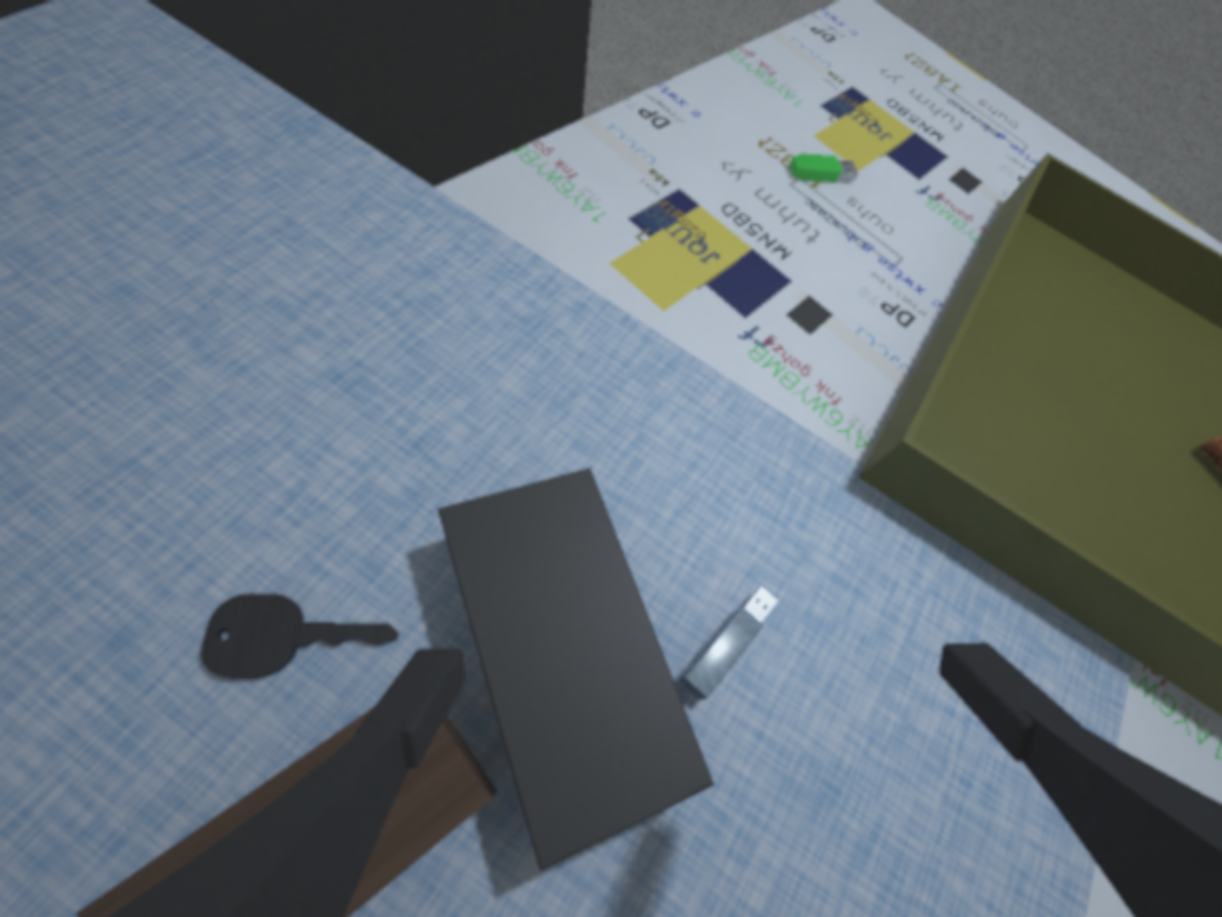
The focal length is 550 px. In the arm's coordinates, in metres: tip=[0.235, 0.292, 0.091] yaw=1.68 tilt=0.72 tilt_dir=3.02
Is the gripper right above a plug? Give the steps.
Plug: at (727, 646)
Spot straight below the gripper: (641, 690)
Offset right in the image ≈ 0.035 m
Offset up in the image ≈ 0.017 m
Image right, in the arm's axes = (cos(yaw), sin(yaw)) = (cos(1.68), sin(1.68)) = (-0.109, 0.994)
Image up, in the arm's axes = (-sin(yaw), cos(yaw)) = (-0.994, -0.109)
Move = offset right × image right + offset up × image up = 0.035 × (-0.109, 0.994) + 0.017 × (-0.994, -0.109) = (-0.021, 0.033) m
Goal = tip + move = (0.235, 0.292) + (-0.021, 0.033) = (0.214, 0.325) m
Length of the move = √((-0.021)² + 0.033²) = 0.039 m
Lined up (within 0.02 m)? 0.039 ≥ 0.02, so no
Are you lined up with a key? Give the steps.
Key: at (272, 635)
Spot straight below the gripper: (641, 690)
Offset right in the image ≈ -0.117 m
Offset up in the image ≈ 0.019 m
Image right, in the arm's axes = (cos(yaw), sin(yaw)) = (cos(1.68), sin(1.68)) = (-0.109, 0.994)
Image up, in the arm's axes = (-sin(yaw), cos(yaw)) = (-0.994, -0.109)
Move = offset right × image right + offset up × image up = -0.117 × (-0.109, 0.994) + 0.019 × (-0.994, -0.109) = (-0.006, -0.118) m
Goal = tip + move = (0.235, 0.292) + (-0.006, -0.118) = (0.229, 0.174) m
Length of the move = √((-0.006)² + (-0.118)²) = 0.118 m
Lined up (within 0.02 m)? 0.118 ≥ 0.02, so no
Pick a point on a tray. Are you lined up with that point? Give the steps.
Tray: at (1117, 439)
Spot straight below the gripper: (641, 690)
Offset right in the image ≈ 0.257 m
Offset up in the image ≈ 0.128 m
Image right, in the arm's axes = (cos(yaw), sin(yaw)) = (cos(1.68), sin(1.68)) = (-0.109, 0.994)
Image up, in the arm's axes = (-sin(yaw), cos(yaw)) = (-0.994, -0.109)
Move = offset right × image right + offset up × image up = 0.257 × (-0.109, 0.994) + 0.128 × (-0.994, -0.109) = (-0.155, 0.242) m
Goal = tip + move = (0.235, 0.292) + (-0.155, 0.242) = (0.080, 0.534) m
Length of the move = √((-0.155)² + 0.242²) = 0.287 m
Lined up (within 0.02 m)? 0.287 ≥ 0.02, so no
